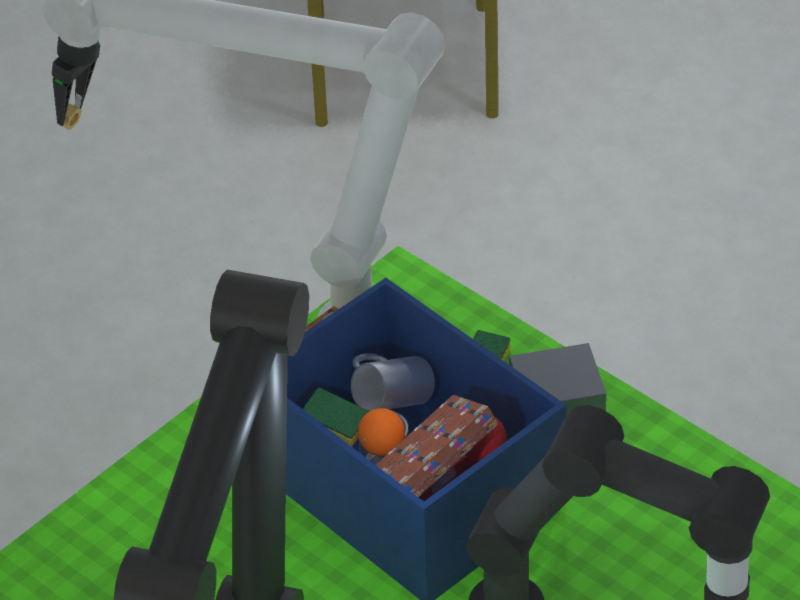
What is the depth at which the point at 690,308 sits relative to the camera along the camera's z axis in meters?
6.065

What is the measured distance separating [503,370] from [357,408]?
9.36 inches

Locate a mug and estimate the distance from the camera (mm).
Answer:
(391, 382), 4579 mm

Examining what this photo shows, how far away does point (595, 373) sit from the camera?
4.753m

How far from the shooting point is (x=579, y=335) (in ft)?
19.744

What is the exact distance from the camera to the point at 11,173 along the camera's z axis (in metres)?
6.432

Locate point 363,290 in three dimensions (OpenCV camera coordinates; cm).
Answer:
(-6.0, -1.6, 479.7)

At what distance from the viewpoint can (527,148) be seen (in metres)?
6.440

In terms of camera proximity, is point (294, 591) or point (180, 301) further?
point (180, 301)

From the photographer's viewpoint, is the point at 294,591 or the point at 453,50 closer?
the point at 294,591

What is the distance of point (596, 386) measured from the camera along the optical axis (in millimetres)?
4732

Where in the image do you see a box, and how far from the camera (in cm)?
[438,443], 442.4 cm

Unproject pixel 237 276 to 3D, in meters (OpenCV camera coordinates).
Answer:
(-0.222, -0.032, 4.008)

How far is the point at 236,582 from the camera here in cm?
424.0

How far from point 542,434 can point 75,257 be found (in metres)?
2.013

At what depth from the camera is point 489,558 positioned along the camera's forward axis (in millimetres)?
4299

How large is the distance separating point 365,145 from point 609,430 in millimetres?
694

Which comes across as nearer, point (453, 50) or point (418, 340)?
point (418, 340)

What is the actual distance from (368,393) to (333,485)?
0.660ft
